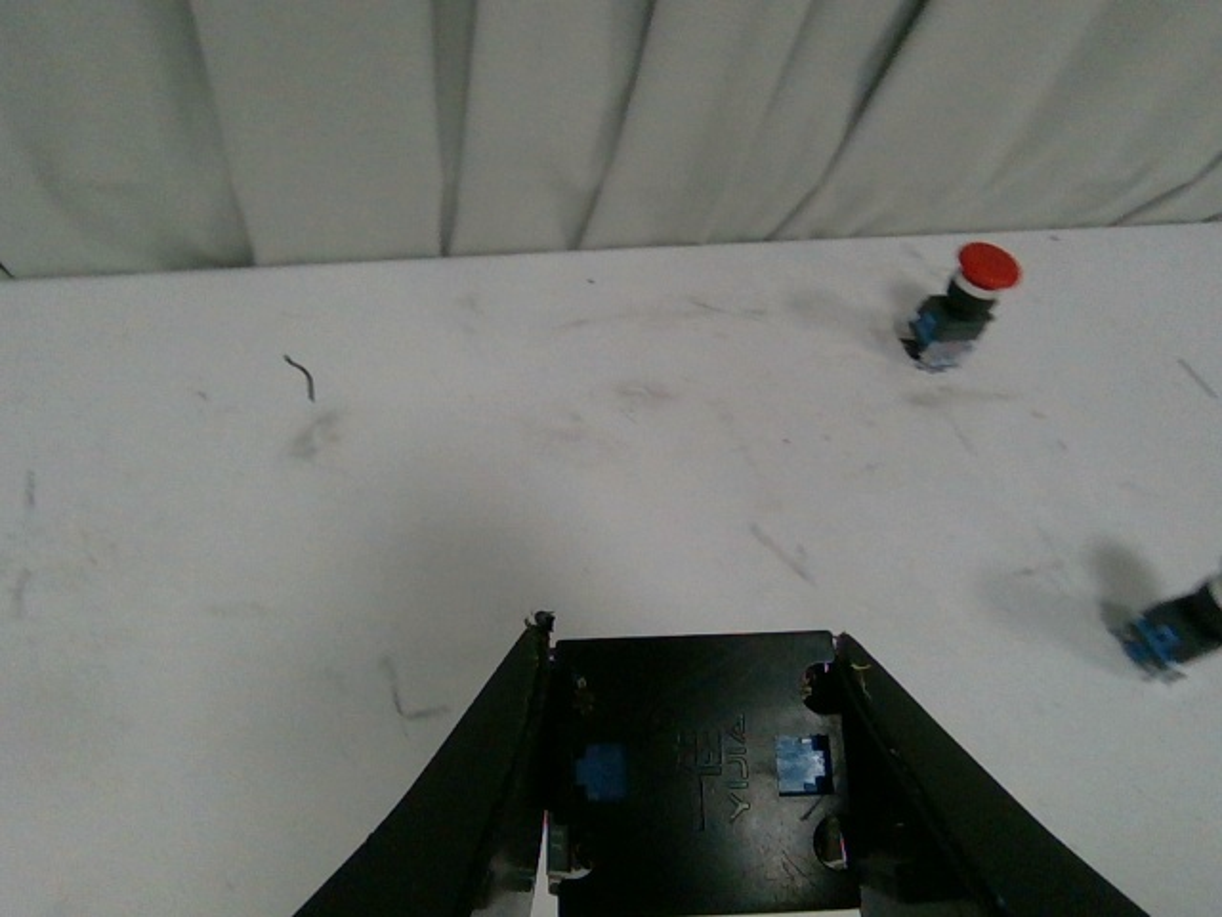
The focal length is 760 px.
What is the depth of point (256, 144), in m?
0.356
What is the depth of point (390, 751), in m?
0.293
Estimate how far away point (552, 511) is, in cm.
37.2
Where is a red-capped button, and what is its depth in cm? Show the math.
Pixel: (990, 268)
Opposite edges: (961, 266), (1018, 266)
Size in the image = 1018 − 961 = 57 px
True size ≈ 3.4 cm
Distance = focal length × true size / size in the image = 760 × 3.4 / 57 = 45.3 cm
